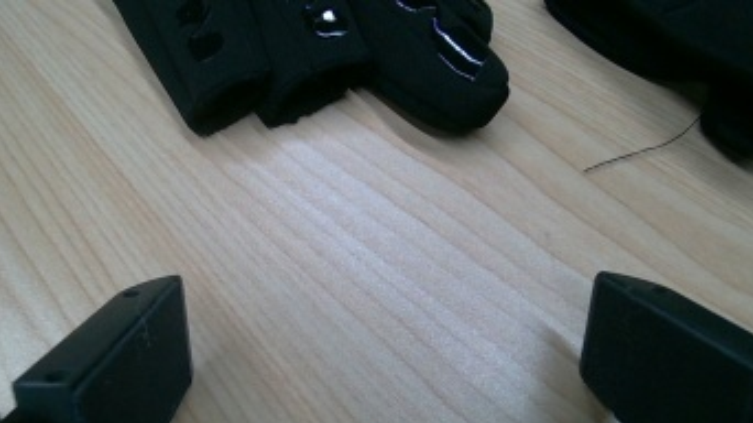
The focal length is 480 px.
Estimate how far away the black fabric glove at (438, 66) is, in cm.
12.6
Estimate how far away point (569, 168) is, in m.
0.127
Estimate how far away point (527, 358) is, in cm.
10.2
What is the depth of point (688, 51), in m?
0.126
